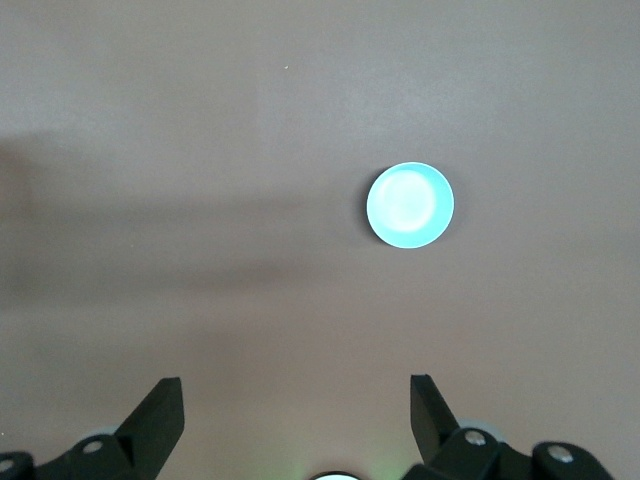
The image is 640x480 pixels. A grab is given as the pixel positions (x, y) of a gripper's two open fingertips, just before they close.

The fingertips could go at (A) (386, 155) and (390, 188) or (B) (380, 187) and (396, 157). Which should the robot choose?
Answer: A

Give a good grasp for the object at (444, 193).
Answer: [[431, 192], [453, 188]]

